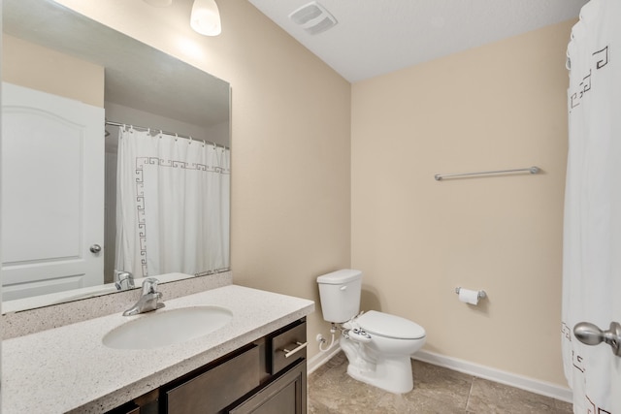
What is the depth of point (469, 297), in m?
2.111
